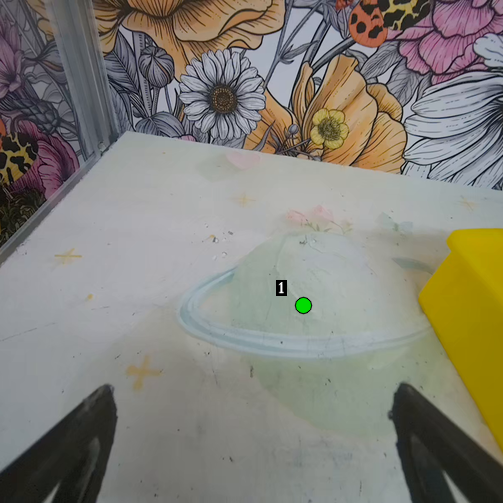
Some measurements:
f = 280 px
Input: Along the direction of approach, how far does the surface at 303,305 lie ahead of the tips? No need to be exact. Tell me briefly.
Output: 6 inches.
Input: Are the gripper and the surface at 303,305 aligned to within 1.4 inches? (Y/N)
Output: N
